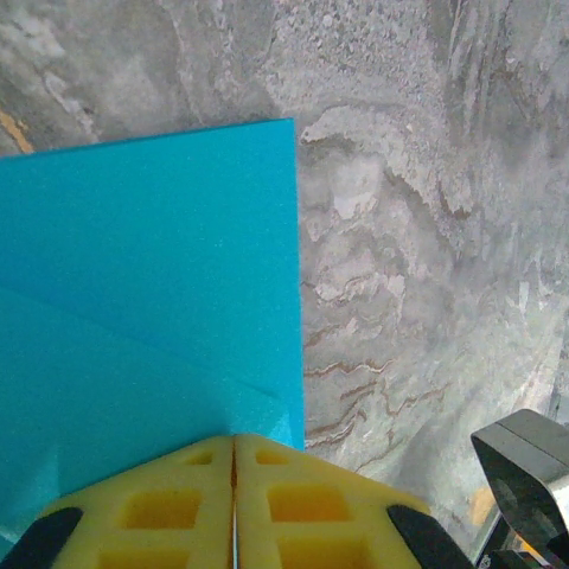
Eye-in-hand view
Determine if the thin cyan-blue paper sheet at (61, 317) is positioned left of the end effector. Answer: yes
